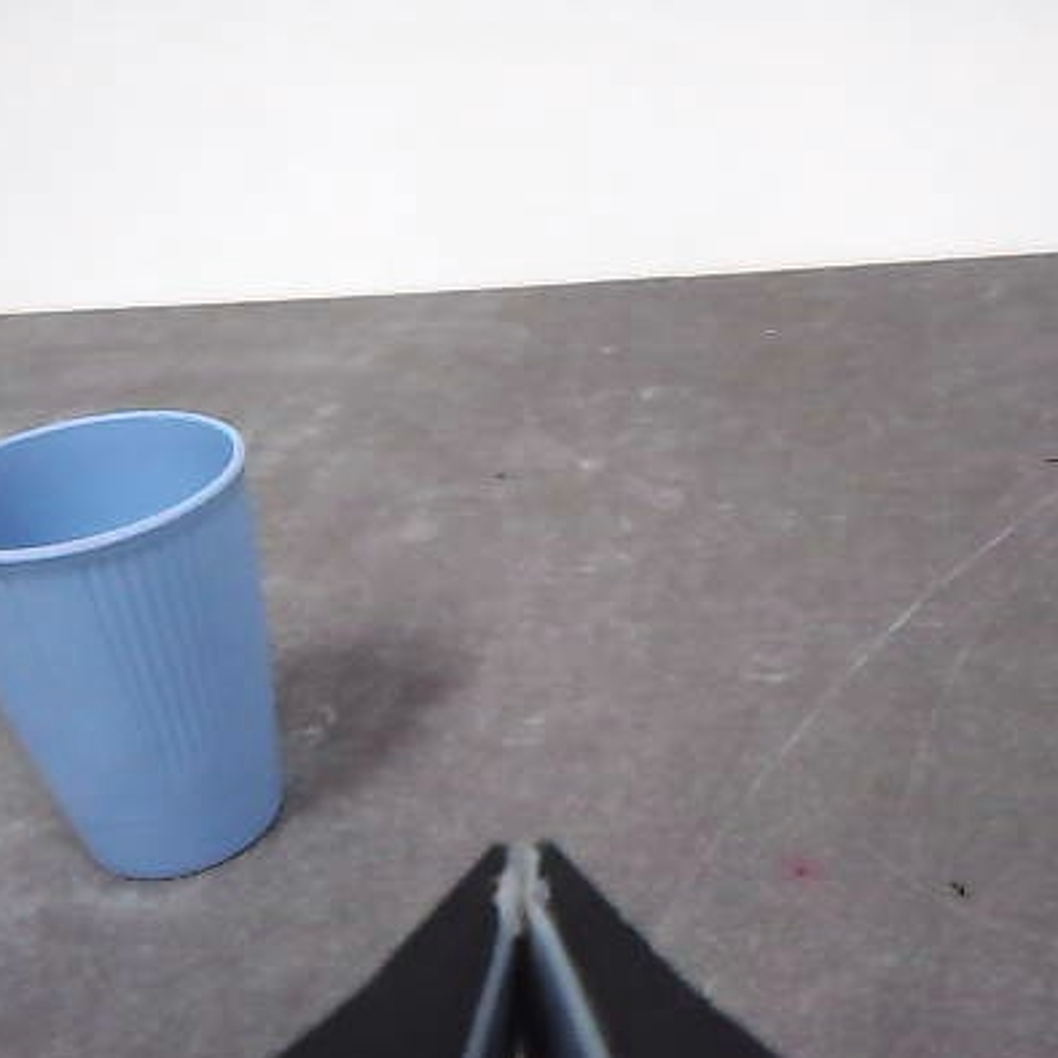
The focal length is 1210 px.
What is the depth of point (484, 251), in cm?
75.3
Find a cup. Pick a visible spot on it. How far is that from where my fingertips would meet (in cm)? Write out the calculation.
Where the fingertips would meet: at (522, 874), depth ≈ 13.4 cm
Cup: at (87, 551), depth ≈ 25.2 cm
Ahead = object depth - fingertip depth = 25.2 - 13.4 = 11.8 cm
Right of the fingertips ≈ -9.1 cm
Down from the fingertips ≈ -4.4 cm
Distance = √(ahead² + right² + down²) = √(11.8² + (-9.1)² + (-4.4)²) = 15.5 cm
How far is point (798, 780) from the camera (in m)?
0.330
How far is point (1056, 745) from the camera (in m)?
0.329
